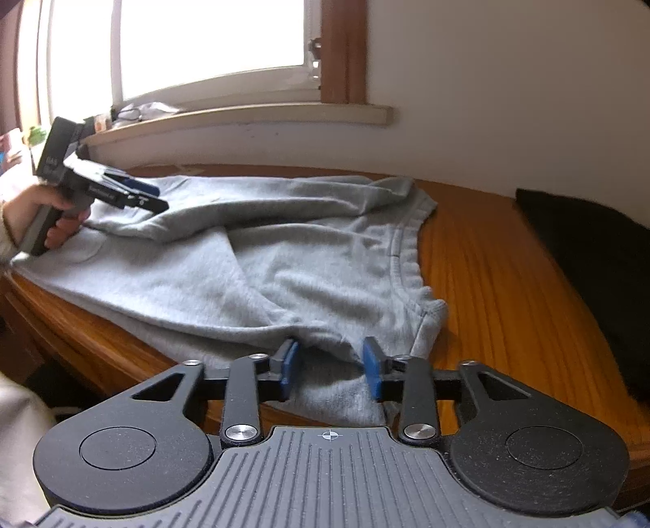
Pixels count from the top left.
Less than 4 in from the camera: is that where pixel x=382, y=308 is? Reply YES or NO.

NO.

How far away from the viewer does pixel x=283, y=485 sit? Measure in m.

Around 0.044 m.

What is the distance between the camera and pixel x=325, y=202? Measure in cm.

Around 31.6 cm.

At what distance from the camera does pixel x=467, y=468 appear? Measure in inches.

Around 1.8 in.

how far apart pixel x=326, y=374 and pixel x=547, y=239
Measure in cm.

Around 32.3 cm.

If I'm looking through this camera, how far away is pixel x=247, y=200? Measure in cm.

Around 29.0 cm.

